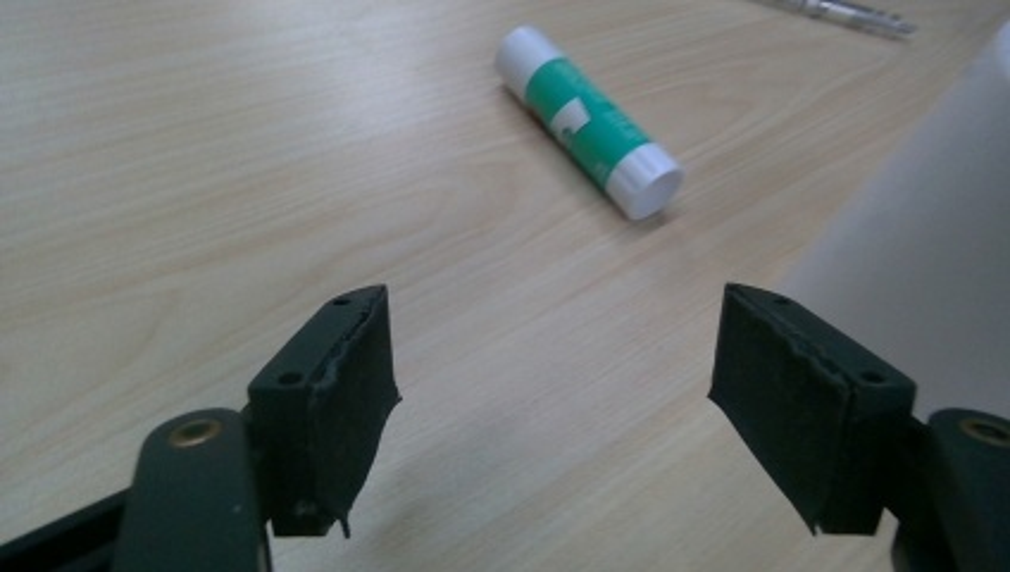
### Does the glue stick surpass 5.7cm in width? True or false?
False.

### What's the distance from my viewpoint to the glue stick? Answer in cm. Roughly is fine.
18cm.

